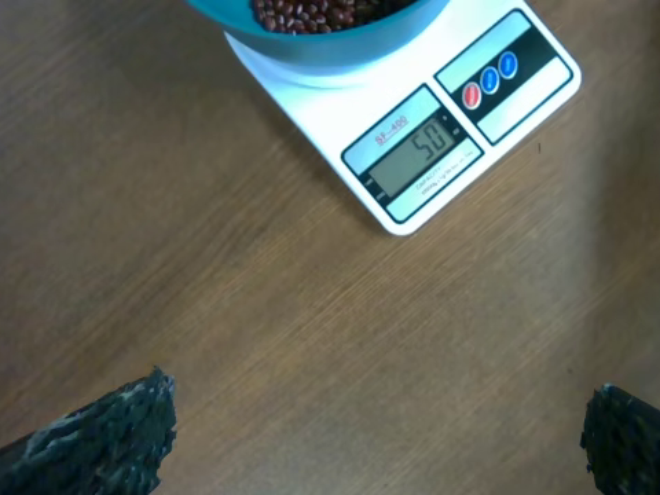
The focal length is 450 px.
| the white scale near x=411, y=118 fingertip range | 203 millimetres |
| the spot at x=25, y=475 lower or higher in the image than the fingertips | lower |
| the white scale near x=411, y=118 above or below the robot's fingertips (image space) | above |
